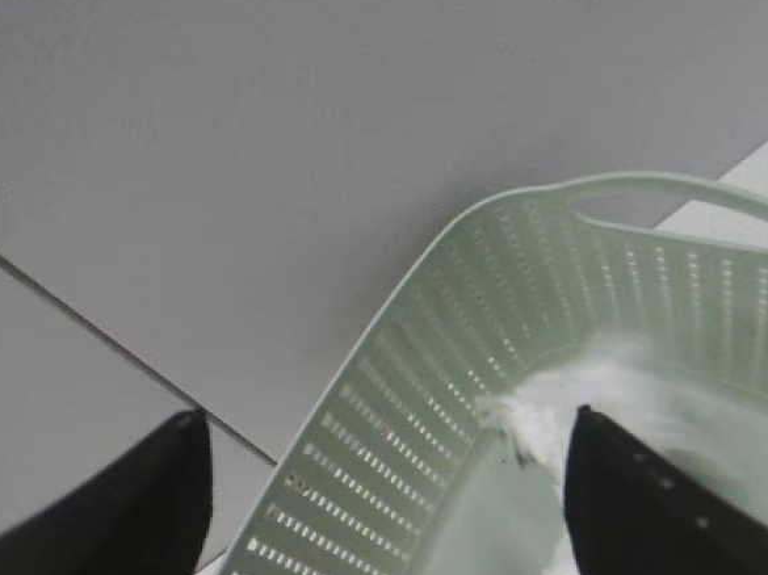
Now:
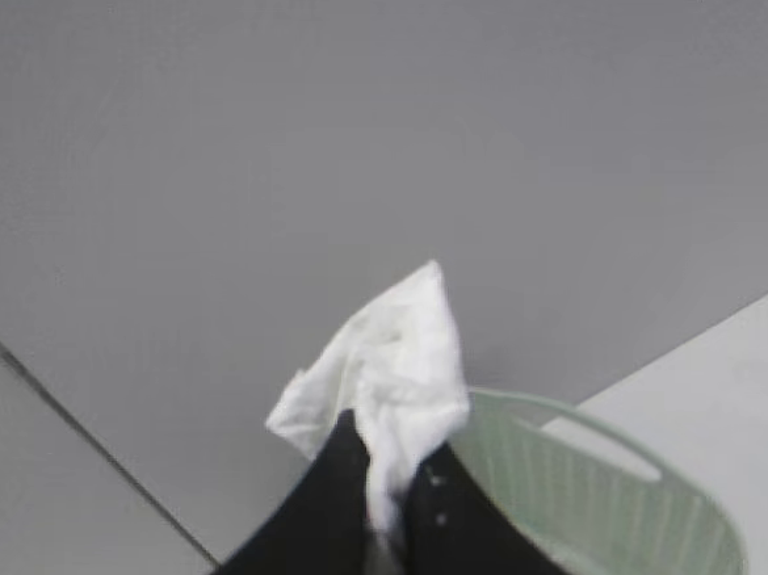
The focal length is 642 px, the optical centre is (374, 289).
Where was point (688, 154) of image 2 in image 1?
out of view
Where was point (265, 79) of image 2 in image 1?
out of view
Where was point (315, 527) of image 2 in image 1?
on the gripper
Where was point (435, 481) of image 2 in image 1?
on the gripper
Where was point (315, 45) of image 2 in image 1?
out of view
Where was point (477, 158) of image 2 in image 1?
out of view
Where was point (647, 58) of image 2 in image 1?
out of view
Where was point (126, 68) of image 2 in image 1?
out of view
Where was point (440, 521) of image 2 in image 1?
on the gripper
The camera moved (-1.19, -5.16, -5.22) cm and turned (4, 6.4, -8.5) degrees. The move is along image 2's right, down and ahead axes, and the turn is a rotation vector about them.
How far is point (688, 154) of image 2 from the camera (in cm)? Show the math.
In image 1: out of view, so can't triangulate
Depth: about 34.0 cm
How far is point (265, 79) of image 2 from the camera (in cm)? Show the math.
In image 1: out of view, so can't triangulate
Depth: about 24.4 cm
